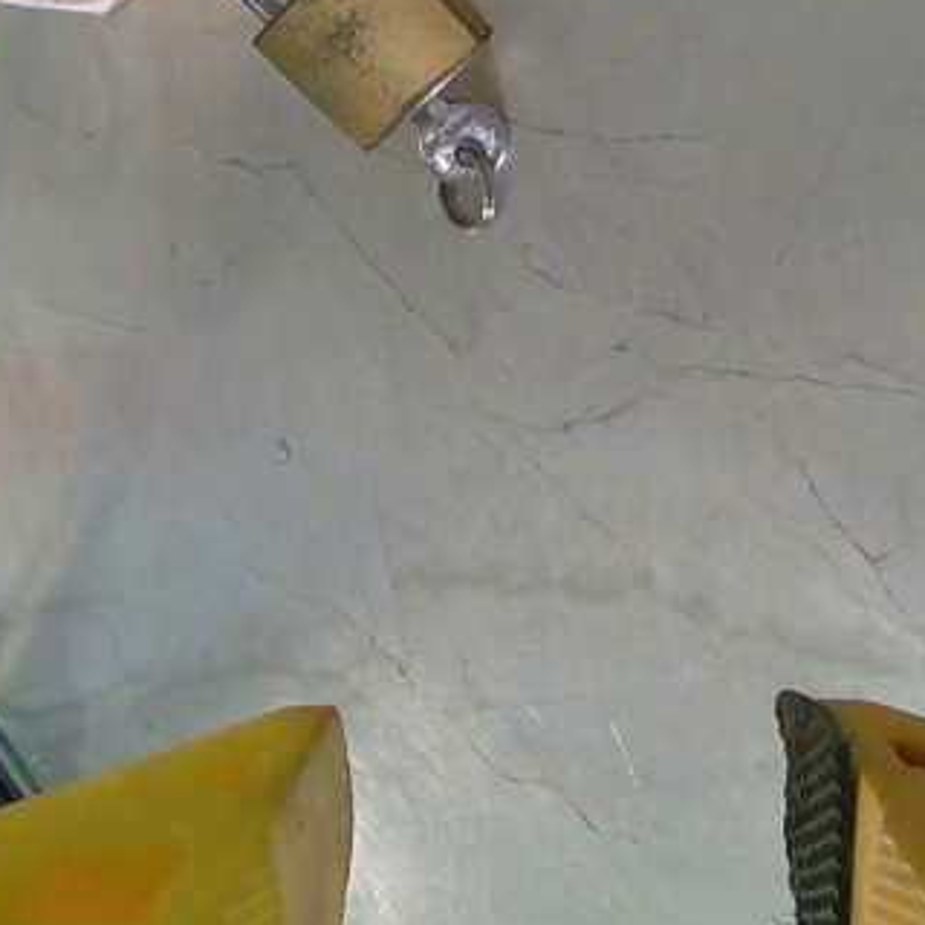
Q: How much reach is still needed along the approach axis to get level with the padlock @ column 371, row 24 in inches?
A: 4.3
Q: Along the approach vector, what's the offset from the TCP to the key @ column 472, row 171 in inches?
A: 4.7
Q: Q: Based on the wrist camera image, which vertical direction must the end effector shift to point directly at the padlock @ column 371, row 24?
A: up
